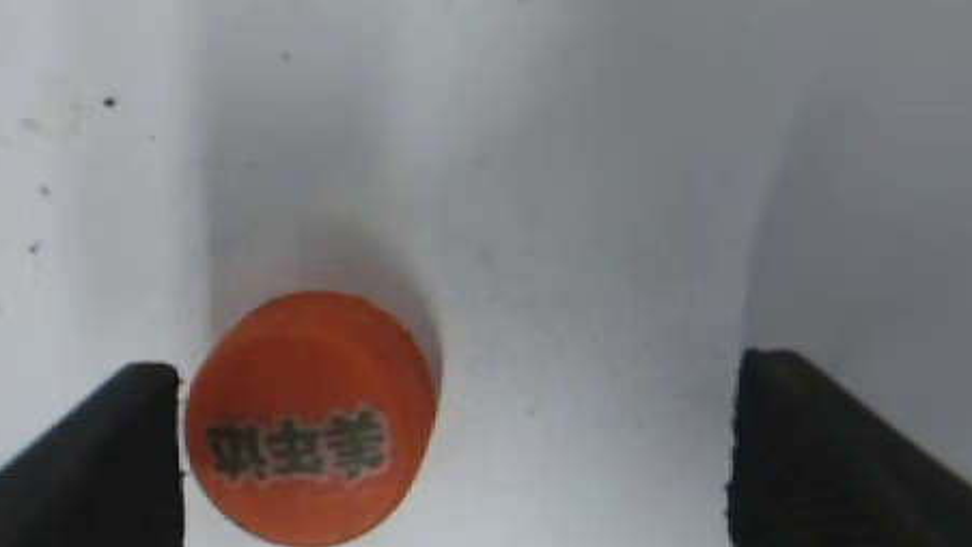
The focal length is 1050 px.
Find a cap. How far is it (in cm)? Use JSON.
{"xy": [311, 416], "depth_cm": 12.2}
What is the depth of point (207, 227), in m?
0.131
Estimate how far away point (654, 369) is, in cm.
12.7
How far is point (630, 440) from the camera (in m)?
0.130
